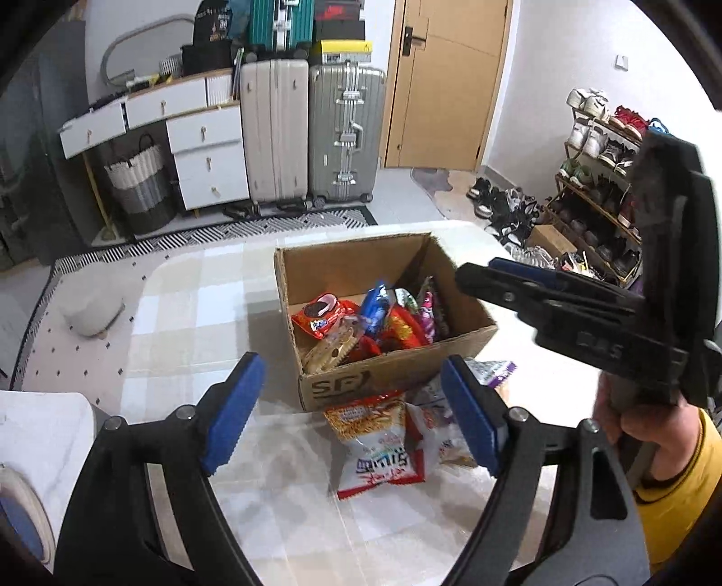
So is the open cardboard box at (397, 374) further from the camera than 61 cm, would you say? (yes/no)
no
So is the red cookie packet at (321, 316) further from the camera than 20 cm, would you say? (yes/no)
yes
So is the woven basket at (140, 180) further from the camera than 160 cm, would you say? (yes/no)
no
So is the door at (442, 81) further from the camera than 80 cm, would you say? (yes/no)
yes
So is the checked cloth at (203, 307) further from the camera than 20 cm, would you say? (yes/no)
yes
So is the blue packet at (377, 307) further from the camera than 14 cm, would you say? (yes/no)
yes
